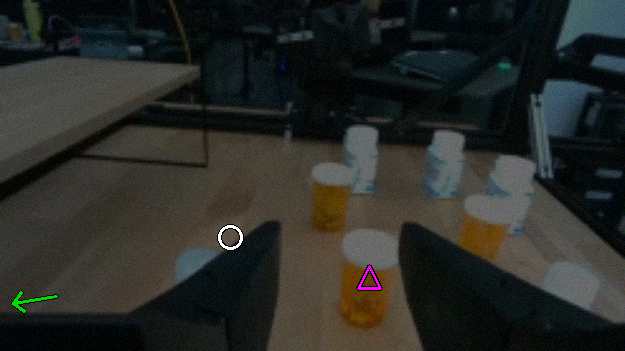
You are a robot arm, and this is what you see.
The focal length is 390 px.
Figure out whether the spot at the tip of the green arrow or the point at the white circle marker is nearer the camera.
The spot at the tip of the green arrow
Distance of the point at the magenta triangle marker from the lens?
29.1 cm
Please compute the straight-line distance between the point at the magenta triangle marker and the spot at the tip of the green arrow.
28.5 cm
